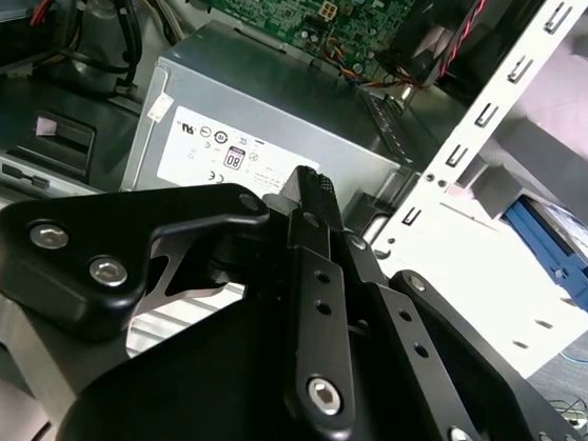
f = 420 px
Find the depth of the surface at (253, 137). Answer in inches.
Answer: 8.3in
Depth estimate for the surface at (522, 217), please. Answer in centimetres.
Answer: 35.1cm
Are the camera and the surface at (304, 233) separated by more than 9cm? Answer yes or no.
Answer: Yes
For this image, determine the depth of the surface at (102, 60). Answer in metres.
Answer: 0.333m
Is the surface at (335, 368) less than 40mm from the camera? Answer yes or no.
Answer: No
